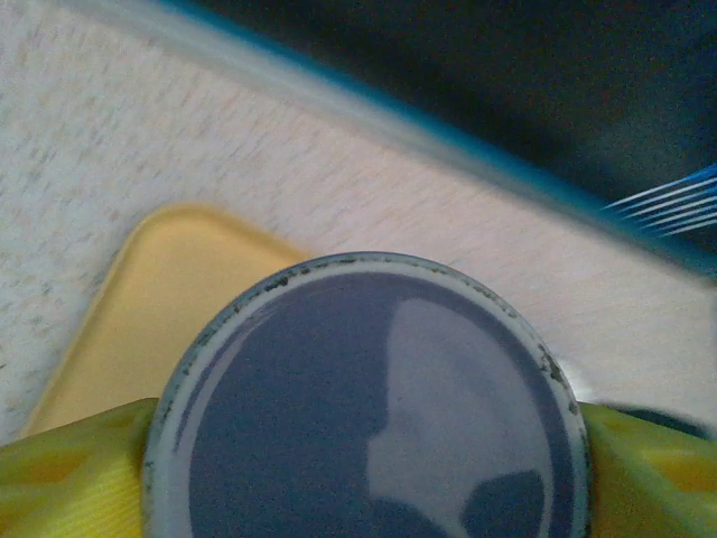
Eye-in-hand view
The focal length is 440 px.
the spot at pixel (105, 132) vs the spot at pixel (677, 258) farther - the spot at pixel (677, 258)
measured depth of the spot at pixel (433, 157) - 341 millimeters
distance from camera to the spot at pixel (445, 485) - 81 millimeters
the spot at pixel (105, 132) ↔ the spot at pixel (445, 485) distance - 233 millimeters
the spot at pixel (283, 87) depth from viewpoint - 286 millimeters
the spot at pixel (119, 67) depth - 233 millimeters
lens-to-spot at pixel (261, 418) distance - 81 millimeters
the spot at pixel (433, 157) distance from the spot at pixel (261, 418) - 294 millimeters
